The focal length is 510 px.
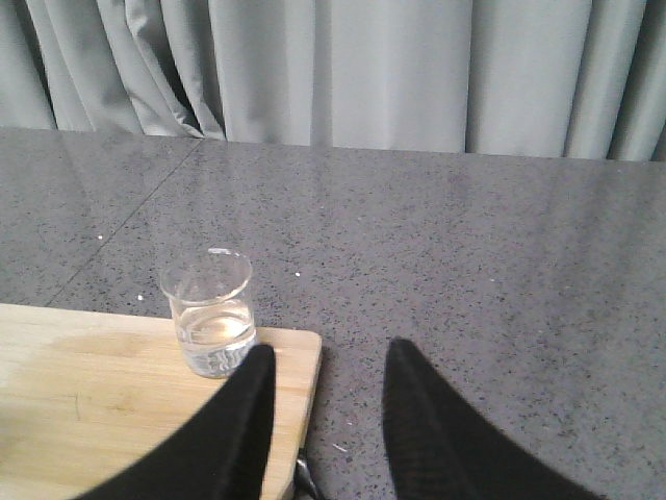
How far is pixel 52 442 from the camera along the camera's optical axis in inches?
10.31

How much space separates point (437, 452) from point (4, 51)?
2.405 ft

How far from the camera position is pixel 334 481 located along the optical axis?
0.262 m

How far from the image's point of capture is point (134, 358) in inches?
12.17

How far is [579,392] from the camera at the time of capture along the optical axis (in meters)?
0.309

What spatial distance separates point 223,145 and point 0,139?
0.283 m

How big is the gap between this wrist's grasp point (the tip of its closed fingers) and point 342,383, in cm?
20.6

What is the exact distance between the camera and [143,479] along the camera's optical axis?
0.065m

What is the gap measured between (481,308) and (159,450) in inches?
12.89

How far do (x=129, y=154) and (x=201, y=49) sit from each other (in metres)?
0.149

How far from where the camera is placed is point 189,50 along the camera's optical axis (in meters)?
0.574

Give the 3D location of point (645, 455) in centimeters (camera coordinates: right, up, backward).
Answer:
(16.4, -11.5, -27.3)

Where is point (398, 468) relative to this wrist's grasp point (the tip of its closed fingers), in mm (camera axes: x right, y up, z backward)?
(12, -14, 14)

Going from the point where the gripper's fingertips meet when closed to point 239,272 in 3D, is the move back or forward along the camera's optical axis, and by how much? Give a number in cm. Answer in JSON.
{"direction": "forward", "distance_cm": 16.6}

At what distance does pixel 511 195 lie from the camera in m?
0.516

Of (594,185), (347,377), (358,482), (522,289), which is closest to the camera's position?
(358,482)

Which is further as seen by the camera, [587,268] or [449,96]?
[449,96]

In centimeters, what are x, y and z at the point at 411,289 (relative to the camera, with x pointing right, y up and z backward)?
(5.7, -3.9, -39.1)

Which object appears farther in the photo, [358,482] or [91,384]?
[91,384]

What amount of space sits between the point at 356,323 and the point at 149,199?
0.895 feet

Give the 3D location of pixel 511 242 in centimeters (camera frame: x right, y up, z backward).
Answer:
(15.2, -0.3, -44.6)

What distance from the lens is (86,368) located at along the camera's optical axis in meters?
0.303

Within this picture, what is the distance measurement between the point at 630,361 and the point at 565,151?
0.332m

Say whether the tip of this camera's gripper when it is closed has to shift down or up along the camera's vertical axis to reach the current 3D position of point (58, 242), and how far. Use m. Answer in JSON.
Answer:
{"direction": "up", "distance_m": 0.029}

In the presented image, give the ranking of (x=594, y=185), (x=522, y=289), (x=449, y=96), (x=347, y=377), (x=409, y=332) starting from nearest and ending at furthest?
(x=347, y=377)
(x=409, y=332)
(x=522, y=289)
(x=594, y=185)
(x=449, y=96)

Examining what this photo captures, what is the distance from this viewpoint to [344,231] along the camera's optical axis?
0.463 metres

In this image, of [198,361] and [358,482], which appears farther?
[198,361]
